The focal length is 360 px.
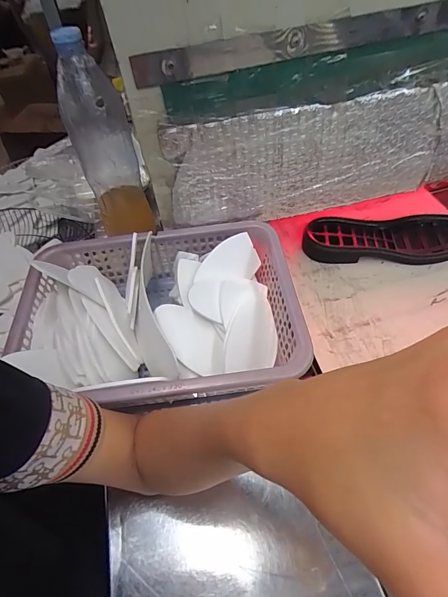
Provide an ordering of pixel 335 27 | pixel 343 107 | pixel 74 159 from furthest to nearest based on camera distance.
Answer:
pixel 74 159
pixel 343 107
pixel 335 27

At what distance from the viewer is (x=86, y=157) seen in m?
0.473

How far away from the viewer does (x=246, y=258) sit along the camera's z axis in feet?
1.614

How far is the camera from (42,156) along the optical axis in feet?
2.195

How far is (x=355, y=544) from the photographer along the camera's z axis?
115 mm

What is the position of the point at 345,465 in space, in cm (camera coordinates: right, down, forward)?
(4.1, 5.6, 12.0)

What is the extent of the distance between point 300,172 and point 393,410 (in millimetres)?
423

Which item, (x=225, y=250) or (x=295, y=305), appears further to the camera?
(x=225, y=250)

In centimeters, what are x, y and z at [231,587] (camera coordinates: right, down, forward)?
(0.6, 25.4, 31.3)

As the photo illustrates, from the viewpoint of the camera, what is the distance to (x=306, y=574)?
31.2 cm

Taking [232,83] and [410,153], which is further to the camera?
[410,153]

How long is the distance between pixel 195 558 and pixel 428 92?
0.574 metres

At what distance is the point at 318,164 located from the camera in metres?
0.472

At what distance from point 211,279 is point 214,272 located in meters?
0.016

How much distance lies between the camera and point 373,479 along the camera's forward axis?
0.366 feet

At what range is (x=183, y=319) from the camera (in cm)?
44.0

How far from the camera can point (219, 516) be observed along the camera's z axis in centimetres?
35.0

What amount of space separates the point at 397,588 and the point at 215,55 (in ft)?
1.406

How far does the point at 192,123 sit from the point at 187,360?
0.915 feet

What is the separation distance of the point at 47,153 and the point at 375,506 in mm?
756

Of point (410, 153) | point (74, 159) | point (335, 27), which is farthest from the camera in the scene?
point (74, 159)

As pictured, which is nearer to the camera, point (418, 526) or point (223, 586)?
point (418, 526)

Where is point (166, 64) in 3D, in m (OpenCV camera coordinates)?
(-0.059, -0.244, 0.370)
